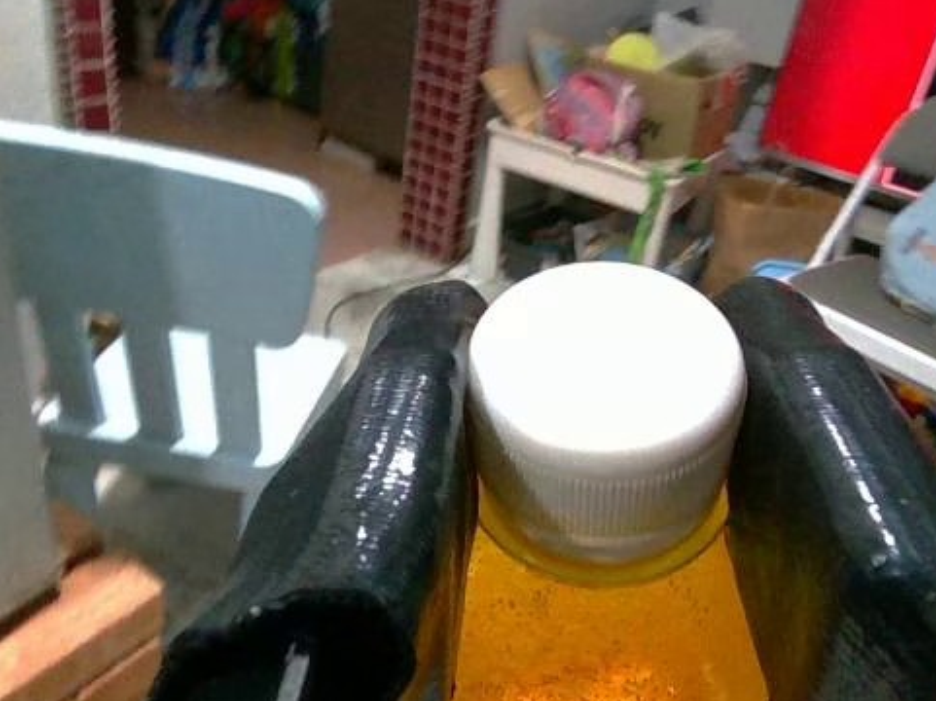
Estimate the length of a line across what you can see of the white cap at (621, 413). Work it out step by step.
Physical size ~ 2.5 cm
Edge pixels: (475, 413), (740, 413)
Size in pixels = 740 - 475 = 265 px
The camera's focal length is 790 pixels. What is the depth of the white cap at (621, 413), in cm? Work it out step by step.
Distance from the camera = focal length * physical size / size in pixels = 790 * 2.5 / 265 = 7.5 cm
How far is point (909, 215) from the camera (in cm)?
131.4
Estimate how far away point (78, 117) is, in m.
1.120
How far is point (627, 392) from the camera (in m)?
0.073
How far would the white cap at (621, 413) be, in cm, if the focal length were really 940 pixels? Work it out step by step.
Distance from the camera = focal length * physical size / size in pixels = 940 * 2.5 / 265 = 8.9 cm
